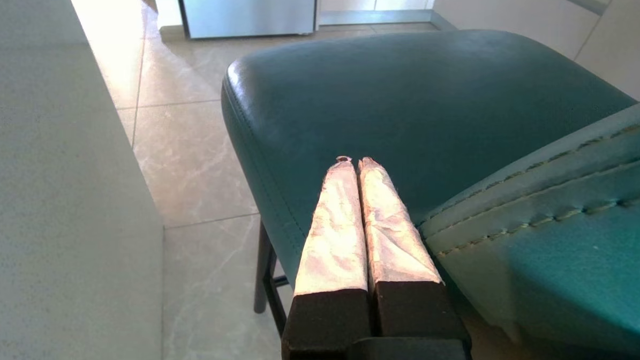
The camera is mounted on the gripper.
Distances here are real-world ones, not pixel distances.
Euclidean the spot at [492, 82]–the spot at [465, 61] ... 4.9 centimeters.
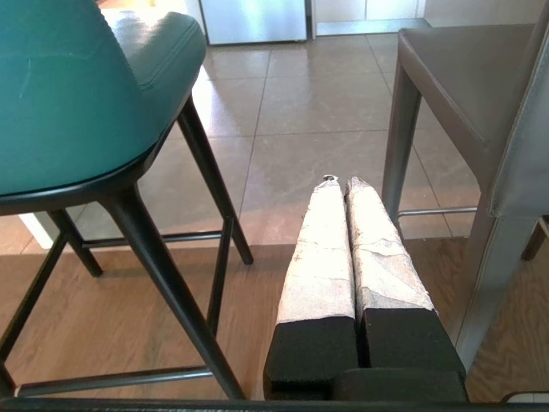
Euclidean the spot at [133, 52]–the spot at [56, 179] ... 17.4 centimeters.
